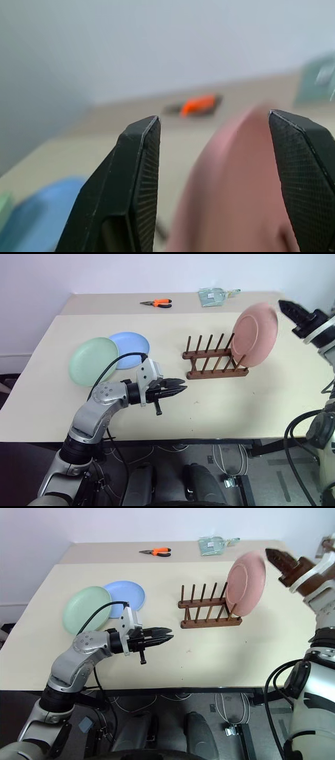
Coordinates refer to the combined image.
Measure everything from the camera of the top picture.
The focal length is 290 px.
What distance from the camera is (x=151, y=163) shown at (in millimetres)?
80

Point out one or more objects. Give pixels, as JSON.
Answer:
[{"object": "plate", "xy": [234, 204]}]

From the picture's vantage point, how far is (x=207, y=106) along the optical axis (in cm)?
61.3

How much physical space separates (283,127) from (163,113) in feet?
2.053

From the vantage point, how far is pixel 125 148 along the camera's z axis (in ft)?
0.244

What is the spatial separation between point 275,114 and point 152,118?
41mm

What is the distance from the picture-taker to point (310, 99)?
479 mm

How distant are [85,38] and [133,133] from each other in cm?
84.0

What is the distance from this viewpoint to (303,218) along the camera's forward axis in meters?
0.074

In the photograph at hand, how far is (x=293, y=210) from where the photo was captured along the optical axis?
0.267 ft

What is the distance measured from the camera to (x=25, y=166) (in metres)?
0.825

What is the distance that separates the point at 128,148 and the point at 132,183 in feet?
0.037

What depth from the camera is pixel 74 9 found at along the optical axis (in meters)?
0.802

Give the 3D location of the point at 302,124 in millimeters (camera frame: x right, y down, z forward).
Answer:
(38, 0, 79)

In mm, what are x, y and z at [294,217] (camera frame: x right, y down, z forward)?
(36, 26, 81)
